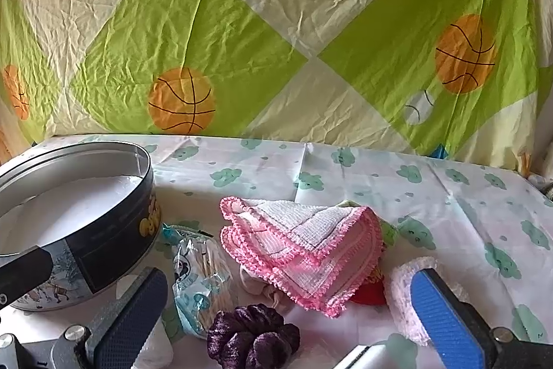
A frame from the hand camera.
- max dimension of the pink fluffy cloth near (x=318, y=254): 11 cm
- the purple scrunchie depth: 16 cm
